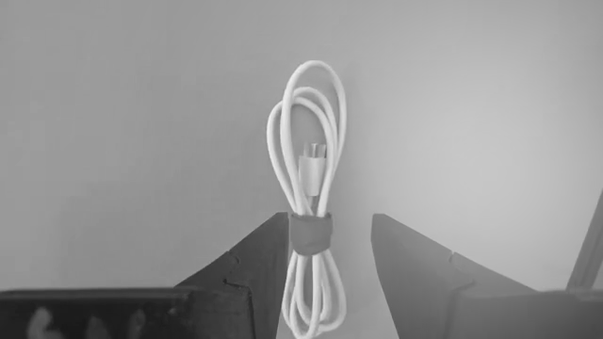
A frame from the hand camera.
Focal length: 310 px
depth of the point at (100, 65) about 14.0 centimeters
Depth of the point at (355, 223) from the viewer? about 16.8 centimeters
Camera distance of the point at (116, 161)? about 14.6 centimeters
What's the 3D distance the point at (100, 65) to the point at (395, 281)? about 15.5 centimeters
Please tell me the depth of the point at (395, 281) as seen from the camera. about 8.5 centimeters
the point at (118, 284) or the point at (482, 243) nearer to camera the point at (118, 284)
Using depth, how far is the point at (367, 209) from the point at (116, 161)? about 13.0 centimeters
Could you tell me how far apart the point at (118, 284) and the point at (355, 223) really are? about 12.6 centimeters
